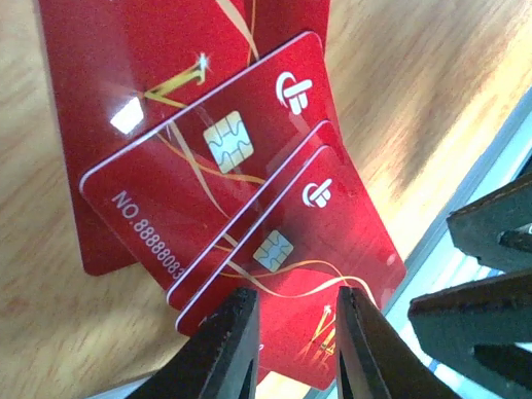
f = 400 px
Prompt: The red VIP card located at (x=168, y=194) length, in centimetres?
Response: 5.4

